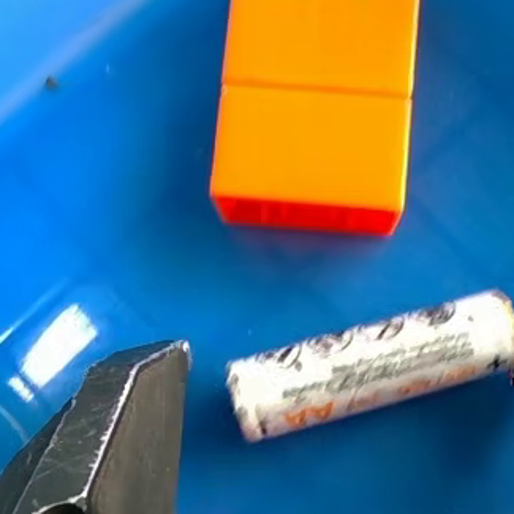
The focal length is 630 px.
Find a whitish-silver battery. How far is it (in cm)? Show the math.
Position in the image: (372, 366)
Edges: (365, 324), (387, 405)
Span in pixels = √((387 - 365)² + (405 - 324)²) = 84 px
Real span ≈ 1.4 cm
Distance from the camera = focal length · real span / span in pixels = 630 · 1.4 / 84 = 10.5 cm
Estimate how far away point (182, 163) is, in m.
0.118
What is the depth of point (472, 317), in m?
0.100
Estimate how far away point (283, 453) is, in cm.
11.1
